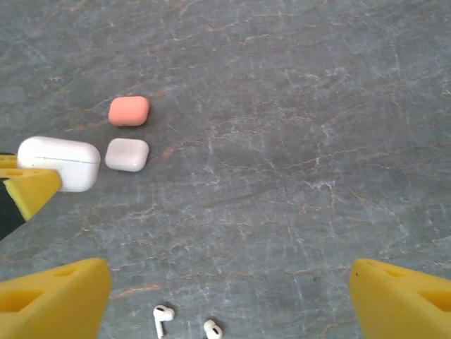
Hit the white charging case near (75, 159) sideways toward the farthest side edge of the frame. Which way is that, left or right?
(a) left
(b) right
b
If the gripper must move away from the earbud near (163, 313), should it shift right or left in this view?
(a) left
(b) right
b
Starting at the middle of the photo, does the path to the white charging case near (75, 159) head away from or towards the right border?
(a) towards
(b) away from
b
